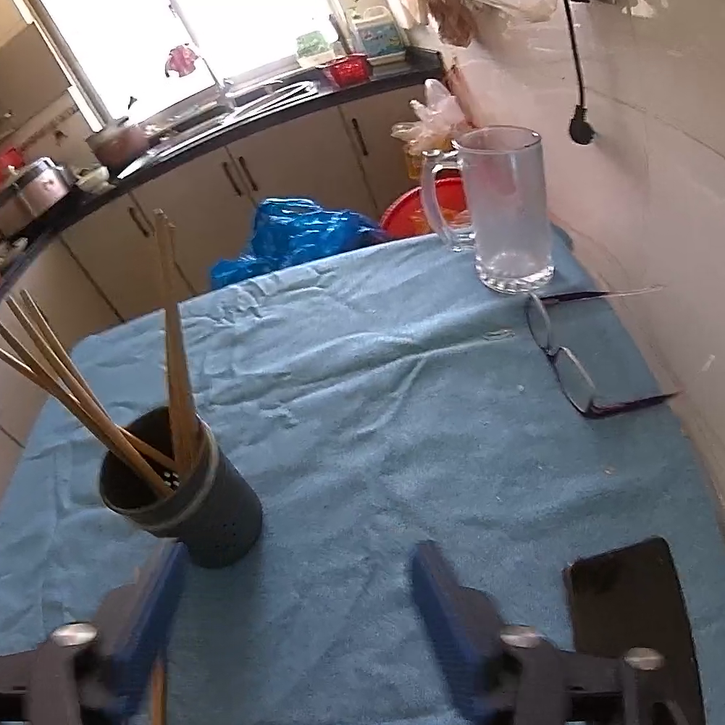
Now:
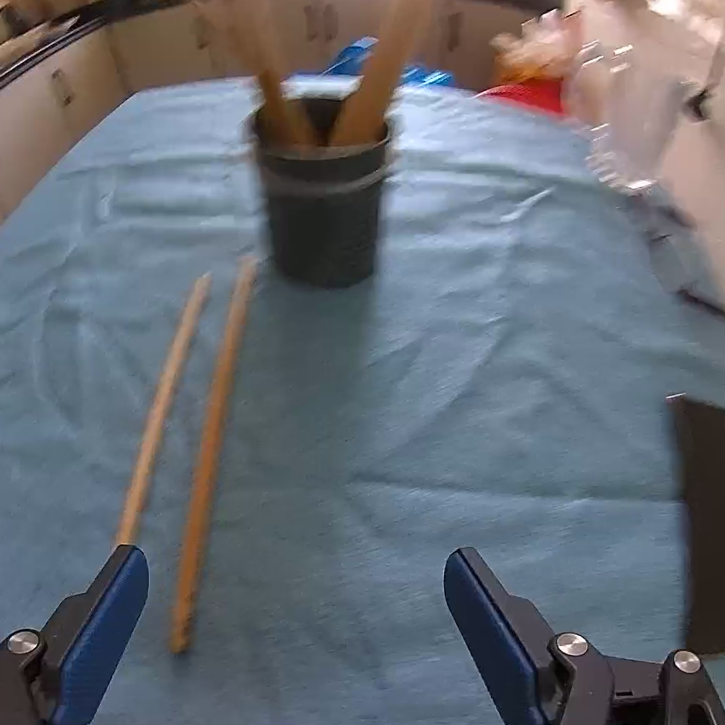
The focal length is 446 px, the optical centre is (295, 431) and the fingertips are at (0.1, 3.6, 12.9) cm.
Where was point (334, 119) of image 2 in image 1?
[171, 445]
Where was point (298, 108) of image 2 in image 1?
[138, 455]
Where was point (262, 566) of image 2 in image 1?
out of view
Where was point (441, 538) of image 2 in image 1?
out of view
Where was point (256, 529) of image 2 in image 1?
out of view
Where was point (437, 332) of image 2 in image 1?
[313, 586]
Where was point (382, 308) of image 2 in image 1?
[267, 575]
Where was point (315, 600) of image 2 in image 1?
out of view
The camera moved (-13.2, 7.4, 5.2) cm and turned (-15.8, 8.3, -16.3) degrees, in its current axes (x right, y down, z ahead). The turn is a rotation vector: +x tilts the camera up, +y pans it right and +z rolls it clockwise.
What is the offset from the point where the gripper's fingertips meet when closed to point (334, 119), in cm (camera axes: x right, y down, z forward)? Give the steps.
Match in image 1: (171, 445)
Lens distortion: large, but it mostly cancels out here
With the camera's turn undone = (171, 445) rotated by (15.8, -8.3, 16.3) degrees = (111, 269)
Shift in x = 111 − 334 = -223 px
Pixels from centre = 111 − 295 = -184 px
Depth = (focal length × move right − pixels from centre × move ahead) ÷ shift = (446 × (-13.2) − (-184) × 5.2) ÷ (-223) = (-5887.2 − (-956.8)) ÷ (-223) = -4930.4 ÷ (-223) = 22.1 cm
Right of the camera ≈ 2.3 cm
Down from the camera ≈ -18.9 cm
Offset = (right, down, depth) − fingertips = (2.3, -18.9, 22.1) − (0.1, 3.6, 12.9) = (2.2, -22.5, 9.2) cm
If I closed now, would that point be between the fingertips? no
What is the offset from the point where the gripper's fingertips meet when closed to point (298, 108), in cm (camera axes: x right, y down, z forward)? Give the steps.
Match in image 1: (138, 455)
Lens distortion: large, but it mostly cancels out here
With the camera's turn undone = (138, 455) rotated by (15.8, -8.3, 16.3) degrees = (71, 269)
Shift in x = 71 − 298 = -227 px
Pixels from centre = 71 − 295 = -224 px
Depth = (focal length × move right − pixels from centre × move ahead) ÷ shift = (446 × (-13.2) − (-224) × 5.2) ÷ (-227) = (-5887.2 − (-1164.8)) ÷ (-227) = -4722.4 ÷ (-227) = 20.8 cm
Right of the camera ≈ 0.2 cm
Down from the camera ≈ -18.6 cm
Offset = (right, down, depth) − fingertips = (0.2, -18.6, 20.8) − (0.1, 3.6, 12.9) = (0.1, -22.2, 7.9) cm
If I closed now, would that point be between the fingertips? no
